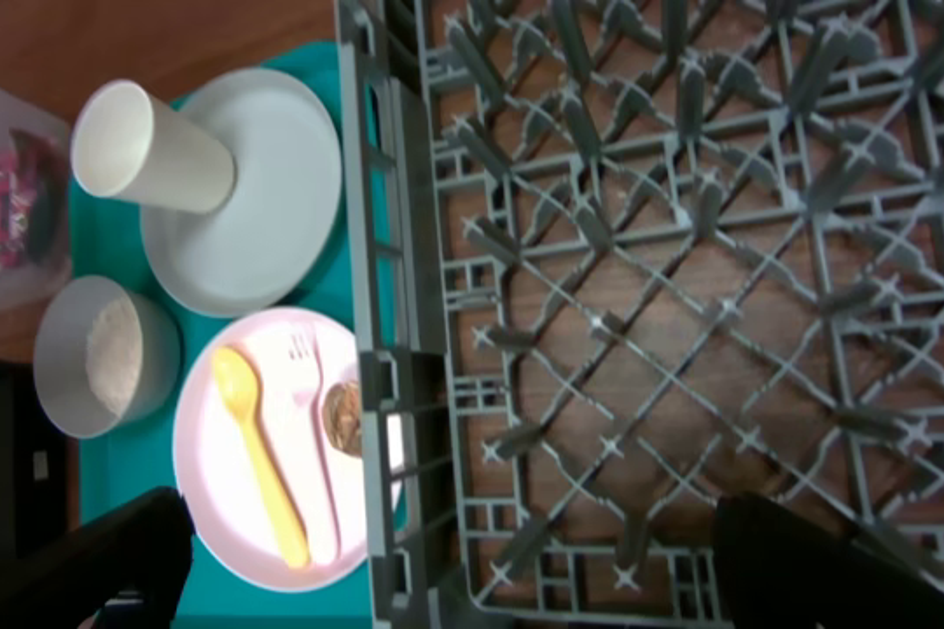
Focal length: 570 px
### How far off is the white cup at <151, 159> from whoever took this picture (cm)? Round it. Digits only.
36

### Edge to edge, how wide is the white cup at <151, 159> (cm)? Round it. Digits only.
7

